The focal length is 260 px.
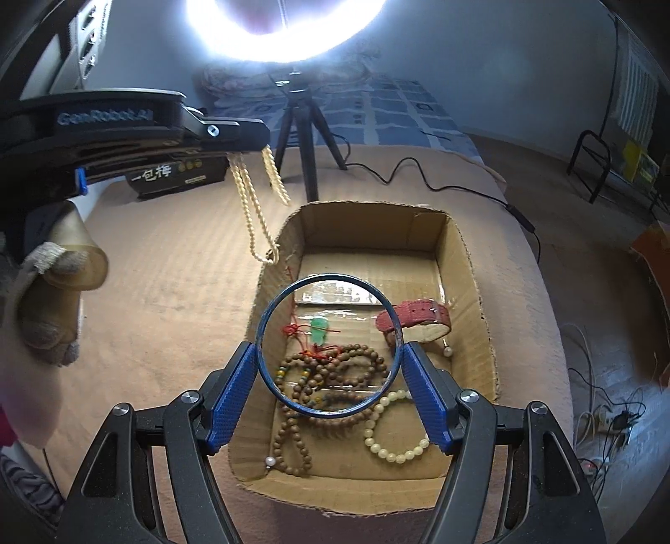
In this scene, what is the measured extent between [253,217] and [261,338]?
0.28m

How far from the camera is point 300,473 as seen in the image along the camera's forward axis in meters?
0.16

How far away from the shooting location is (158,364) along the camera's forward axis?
0.23m

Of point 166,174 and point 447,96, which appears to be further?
point 447,96

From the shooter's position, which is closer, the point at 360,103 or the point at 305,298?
the point at 305,298

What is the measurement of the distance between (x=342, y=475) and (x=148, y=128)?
0.24 meters

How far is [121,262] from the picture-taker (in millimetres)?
339

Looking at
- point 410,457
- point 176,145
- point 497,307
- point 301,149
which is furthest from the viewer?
point 301,149

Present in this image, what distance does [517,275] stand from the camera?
0.27 meters

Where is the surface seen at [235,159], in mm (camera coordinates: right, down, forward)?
(-53, -67, 127)

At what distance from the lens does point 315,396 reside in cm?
20.0

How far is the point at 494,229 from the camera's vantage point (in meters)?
0.32

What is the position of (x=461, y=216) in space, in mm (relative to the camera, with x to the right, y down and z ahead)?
(193, -90, 335)

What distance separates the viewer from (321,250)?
29.8cm

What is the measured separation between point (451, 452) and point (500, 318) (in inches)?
9.07

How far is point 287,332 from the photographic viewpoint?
0.24m

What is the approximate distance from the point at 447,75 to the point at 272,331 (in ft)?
5.39

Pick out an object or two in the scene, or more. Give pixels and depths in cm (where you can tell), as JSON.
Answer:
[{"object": "black tripod", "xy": [303, 137], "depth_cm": 30.6}, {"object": "pale bead bracelet", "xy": [390, 443]}, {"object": "blue bangle", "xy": [270, 311]}, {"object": "brown bead string", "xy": [356, 364]}, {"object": "red watch strap", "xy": [418, 317], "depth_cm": 18.0}, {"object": "cardboard box", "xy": [473, 268]}]
